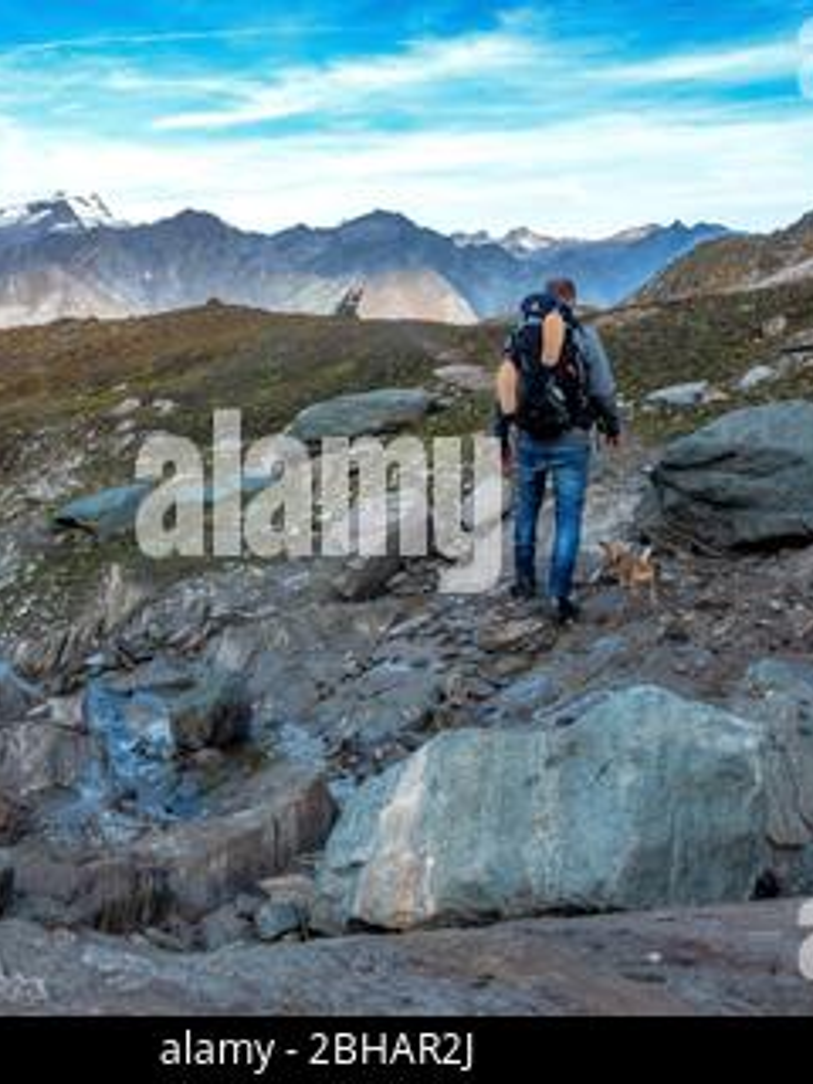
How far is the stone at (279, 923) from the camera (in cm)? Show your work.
Opposite edges: (253, 920), (307, 920)
Real span: about 38.2 cm
Apparent span = 307 - 253 = 54 px
Focal length: about 1240 px
Depth = focal length * real span / apparent span = 1240 * 38.2 / 54 = 877.2 cm
